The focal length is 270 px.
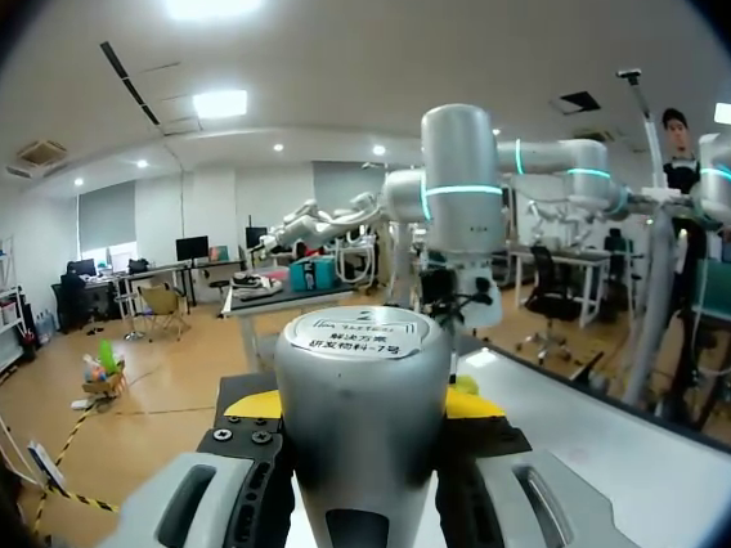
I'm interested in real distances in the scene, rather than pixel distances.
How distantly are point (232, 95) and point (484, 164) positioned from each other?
2945 mm

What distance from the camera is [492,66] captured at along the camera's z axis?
1827mm

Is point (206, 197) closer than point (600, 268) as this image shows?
No

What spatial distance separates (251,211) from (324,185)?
1441mm

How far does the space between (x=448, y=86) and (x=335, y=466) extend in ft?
10.796

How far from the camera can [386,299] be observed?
2.395 m

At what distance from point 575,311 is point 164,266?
220.05 inches

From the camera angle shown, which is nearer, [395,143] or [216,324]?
[216,324]

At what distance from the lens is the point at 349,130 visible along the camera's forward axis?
373.6cm

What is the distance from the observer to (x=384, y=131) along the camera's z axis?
3840mm

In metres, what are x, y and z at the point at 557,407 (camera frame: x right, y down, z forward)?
(0.346, 0.240, 0.357)

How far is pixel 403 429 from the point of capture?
0.205 feet

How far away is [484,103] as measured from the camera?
269.0cm

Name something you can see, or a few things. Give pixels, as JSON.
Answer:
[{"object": "silver probe", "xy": [360, 345]}]

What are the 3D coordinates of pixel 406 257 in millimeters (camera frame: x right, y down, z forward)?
(347, -138, 2319)

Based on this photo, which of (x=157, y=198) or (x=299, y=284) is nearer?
(x=299, y=284)

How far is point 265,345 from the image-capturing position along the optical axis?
7.277 ft

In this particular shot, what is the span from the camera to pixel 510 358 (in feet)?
1.878
